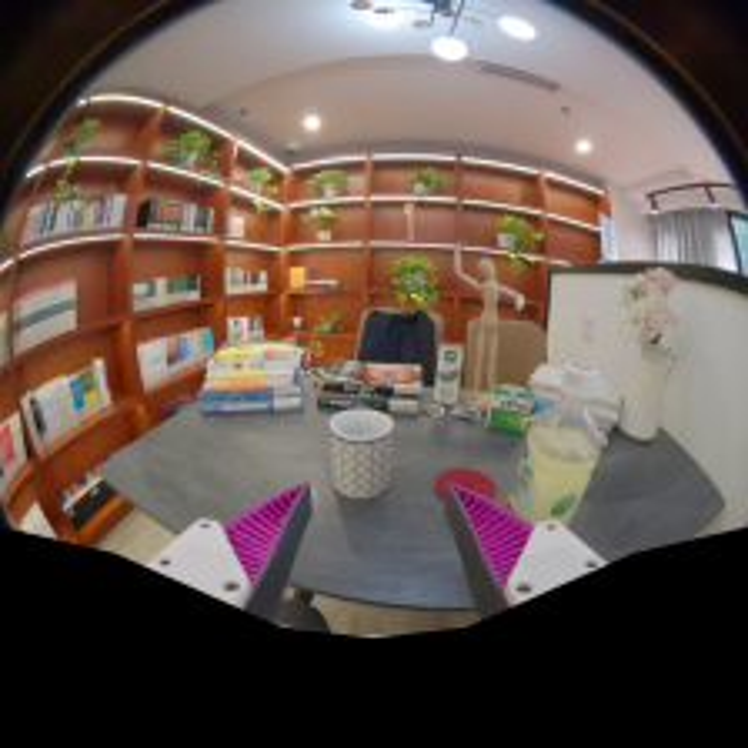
I'm curious how long the white paper cup seen at (358, 439) is. I need it in cm. Answer: 11.9 cm, roughly.
Estimate the white paper cup seen at (358, 439)'s real width, not how big it looks in the image. I need it in cm. Answer: Around 6.8 cm across.
From where this photo was taken, how far away is the white paper cup seen at (358, 439)? I need it in cm. Answer: Approximately 32.1 cm.
